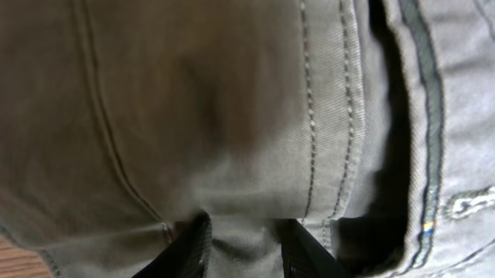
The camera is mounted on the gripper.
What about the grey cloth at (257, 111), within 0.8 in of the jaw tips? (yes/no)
No

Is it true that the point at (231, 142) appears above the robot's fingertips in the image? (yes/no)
Yes

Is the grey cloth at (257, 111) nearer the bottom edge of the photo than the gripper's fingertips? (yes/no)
No

